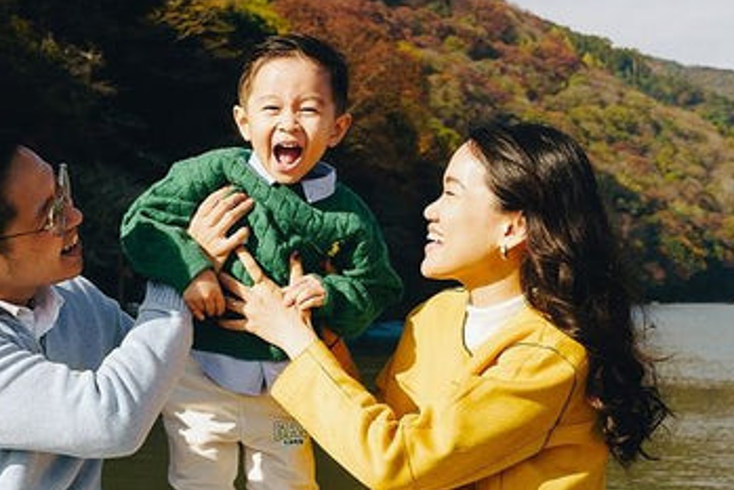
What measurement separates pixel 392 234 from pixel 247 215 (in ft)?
126

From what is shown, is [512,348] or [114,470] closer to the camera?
[512,348]

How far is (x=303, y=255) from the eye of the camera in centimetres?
272

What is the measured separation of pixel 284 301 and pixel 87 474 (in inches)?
17.9

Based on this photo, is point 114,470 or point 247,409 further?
point 114,470

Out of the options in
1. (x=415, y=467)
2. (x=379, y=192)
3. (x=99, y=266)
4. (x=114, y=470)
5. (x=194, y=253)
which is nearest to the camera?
(x=415, y=467)

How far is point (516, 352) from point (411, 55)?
56.6 metres

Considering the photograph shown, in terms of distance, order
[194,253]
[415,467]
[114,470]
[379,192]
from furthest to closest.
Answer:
1. [379,192]
2. [114,470]
3. [194,253]
4. [415,467]

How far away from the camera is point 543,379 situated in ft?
7.11

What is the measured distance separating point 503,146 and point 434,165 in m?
50.4

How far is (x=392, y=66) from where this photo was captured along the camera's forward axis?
49465 millimetres

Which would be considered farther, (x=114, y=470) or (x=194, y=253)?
(x=114, y=470)

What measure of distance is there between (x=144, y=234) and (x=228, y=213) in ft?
0.61

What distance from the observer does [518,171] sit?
7.63ft

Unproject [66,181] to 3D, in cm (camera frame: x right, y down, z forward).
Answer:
(-51, -11, 229)

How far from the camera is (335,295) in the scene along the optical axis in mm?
2644

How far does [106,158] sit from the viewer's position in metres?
34.4

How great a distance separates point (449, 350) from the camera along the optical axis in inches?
93.7

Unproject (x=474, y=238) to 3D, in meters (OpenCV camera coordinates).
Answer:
(0.18, -0.01, 2.35)

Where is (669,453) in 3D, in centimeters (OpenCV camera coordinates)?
(374, 258, 1746)

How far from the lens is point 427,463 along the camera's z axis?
2.13 meters

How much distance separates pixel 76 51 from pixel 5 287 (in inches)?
1219

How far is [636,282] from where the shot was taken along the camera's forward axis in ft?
7.90
